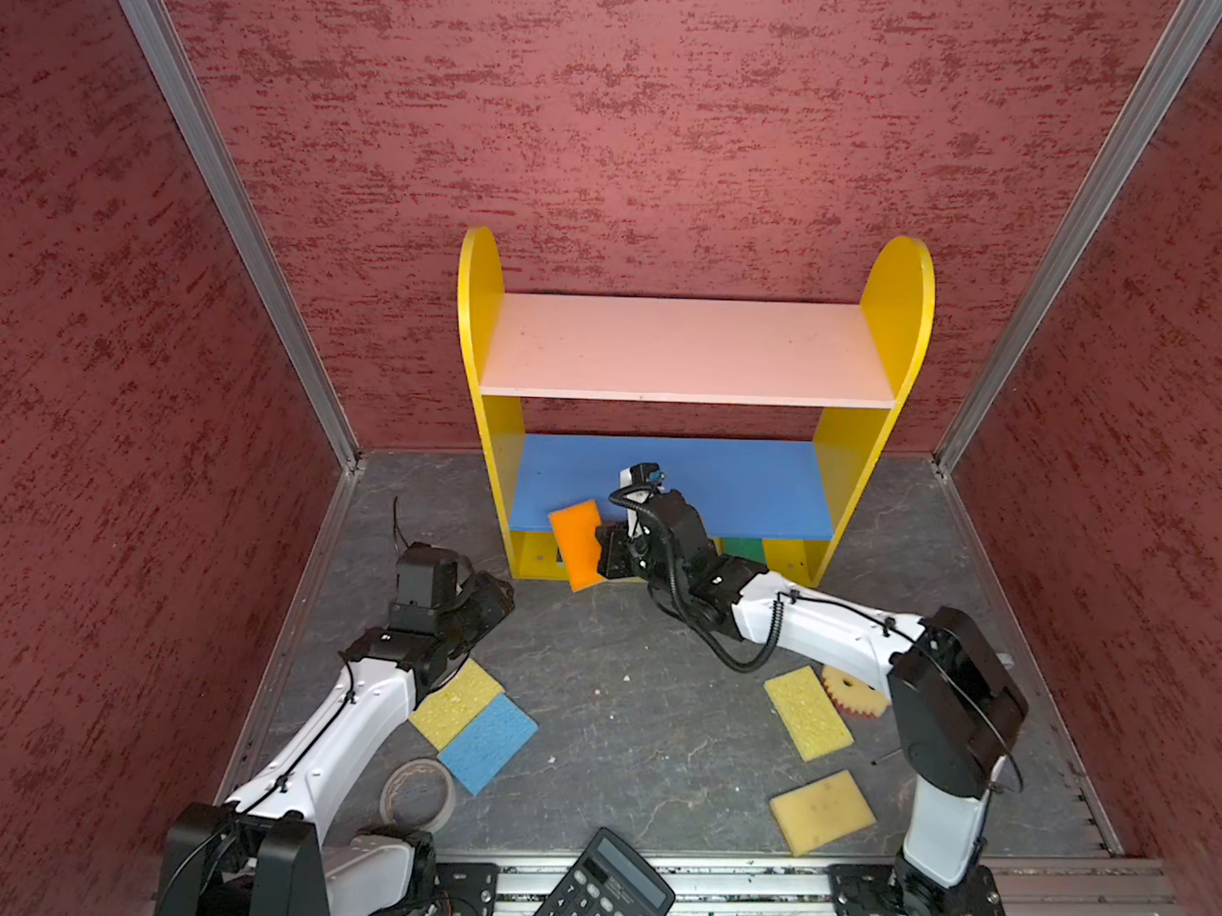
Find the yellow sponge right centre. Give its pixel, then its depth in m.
(800, 702), 0.903 m
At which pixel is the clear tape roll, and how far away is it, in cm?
(420, 794), 82.9 cm
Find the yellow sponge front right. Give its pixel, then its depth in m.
(813, 816), 0.806 m
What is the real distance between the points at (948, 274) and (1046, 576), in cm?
50.0
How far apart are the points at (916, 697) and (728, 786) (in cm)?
42.6
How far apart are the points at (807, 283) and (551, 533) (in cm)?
56.5
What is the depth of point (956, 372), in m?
1.133
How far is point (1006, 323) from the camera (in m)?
1.046
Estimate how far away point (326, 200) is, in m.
0.896
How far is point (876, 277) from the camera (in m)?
0.815
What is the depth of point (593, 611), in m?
1.015
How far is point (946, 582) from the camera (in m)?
1.060
